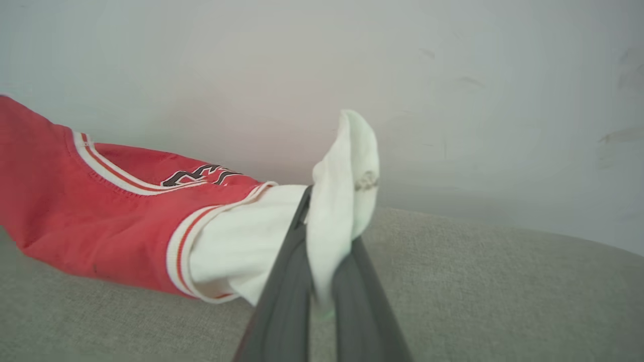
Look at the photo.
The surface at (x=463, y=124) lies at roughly 13.1 inches from the camera.
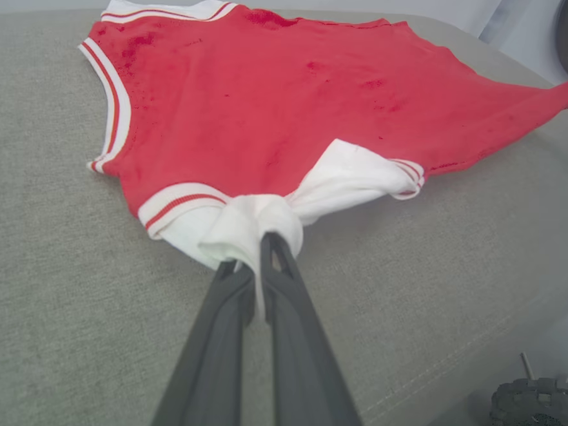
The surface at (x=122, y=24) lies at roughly 11.3 inches from the camera.
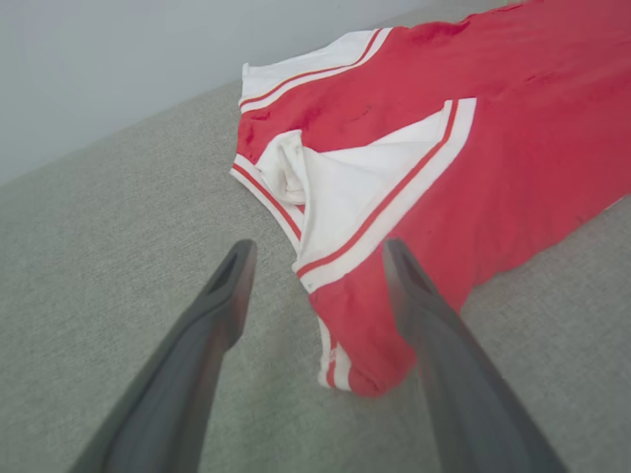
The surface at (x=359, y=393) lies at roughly 4.8 inches from the camera.
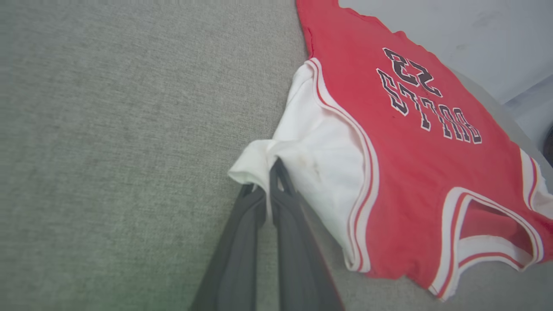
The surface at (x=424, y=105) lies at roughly 9.5 inches from the camera.
